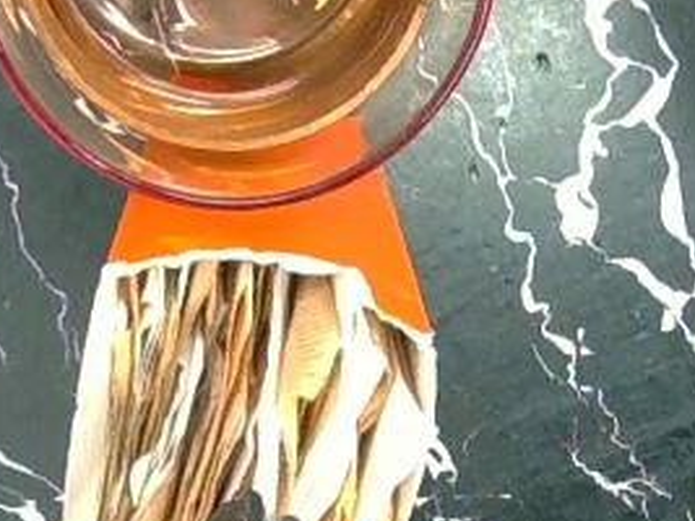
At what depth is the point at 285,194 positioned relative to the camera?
0.521ft

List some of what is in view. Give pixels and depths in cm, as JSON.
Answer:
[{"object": "orange-and-black cardboard filter box", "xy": [272, 233], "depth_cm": 16.3}]

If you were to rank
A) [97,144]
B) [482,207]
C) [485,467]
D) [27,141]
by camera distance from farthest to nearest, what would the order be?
1. [485,467]
2. [482,207]
3. [27,141]
4. [97,144]

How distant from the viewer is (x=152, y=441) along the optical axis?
0.162 m

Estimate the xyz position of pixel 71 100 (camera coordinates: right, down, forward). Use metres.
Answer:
(-0.042, -0.024, 0.156)

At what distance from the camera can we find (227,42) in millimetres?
168

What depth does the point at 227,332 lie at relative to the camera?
0.518 ft

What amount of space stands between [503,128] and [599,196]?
0.036 meters

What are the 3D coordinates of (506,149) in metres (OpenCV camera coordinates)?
(0.043, -0.030, 0.293)

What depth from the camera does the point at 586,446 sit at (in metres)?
0.336

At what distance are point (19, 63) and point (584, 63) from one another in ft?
0.579

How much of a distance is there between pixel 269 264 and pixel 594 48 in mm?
159

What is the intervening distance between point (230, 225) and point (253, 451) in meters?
0.036

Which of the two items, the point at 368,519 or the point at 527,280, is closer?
the point at 368,519

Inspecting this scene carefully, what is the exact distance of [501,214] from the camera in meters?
0.300

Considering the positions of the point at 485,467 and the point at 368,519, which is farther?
the point at 485,467

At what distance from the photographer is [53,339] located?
296 millimetres

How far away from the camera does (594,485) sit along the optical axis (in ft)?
1.121
